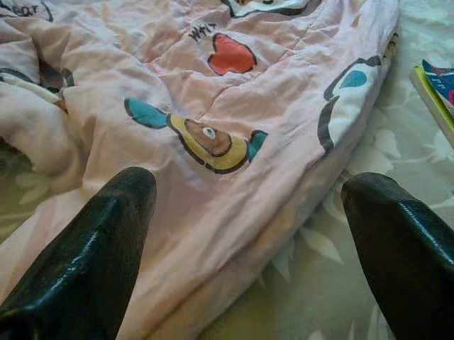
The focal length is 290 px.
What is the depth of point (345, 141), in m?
0.26
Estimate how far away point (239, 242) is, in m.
0.20
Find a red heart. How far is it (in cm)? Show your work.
Pixel: (231, 55)
Edge pixels: (214, 50), (250, 69)
Size in pixels = sqrt((250 - 214)^2 + (69 - 50)^2) = 41 px
Physical size: about 5.7 cm
Depth = focal length * physical size / size in pixels = 290 * 5.7 / 41 = 40.3 cm
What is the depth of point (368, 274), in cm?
8.7
